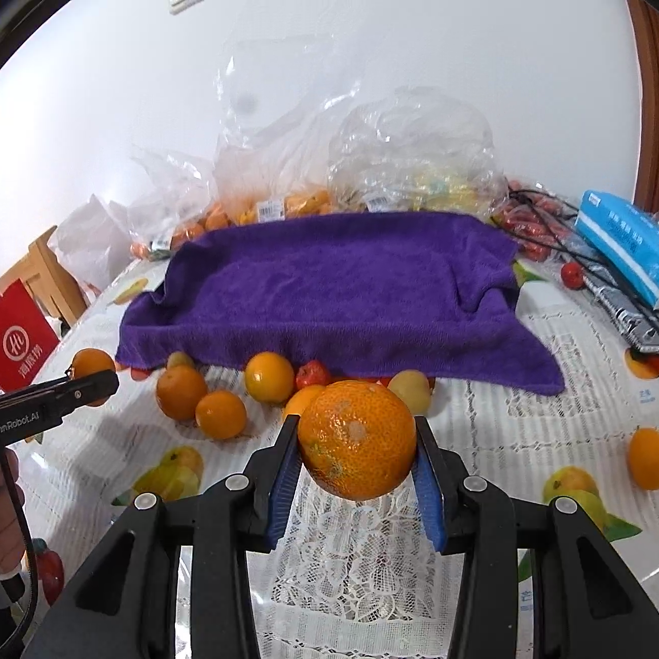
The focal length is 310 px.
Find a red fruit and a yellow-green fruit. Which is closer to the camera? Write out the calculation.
Red fruit: at (312, 374), depth ≈ 19.4 cm
Yellow-green fruit: at (571, 477), depth ≈ 13.8 cm
Compare the depths: 13.8 < 19.4
Closer to the camera: yellow-green fruit
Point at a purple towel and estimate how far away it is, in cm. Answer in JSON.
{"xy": [371, 294], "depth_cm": 27.6}
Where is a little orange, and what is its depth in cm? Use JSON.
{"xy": [179, 388], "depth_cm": 18.9}
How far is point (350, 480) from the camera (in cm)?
9.4
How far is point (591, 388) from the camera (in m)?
0.176
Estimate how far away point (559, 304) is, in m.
0.238
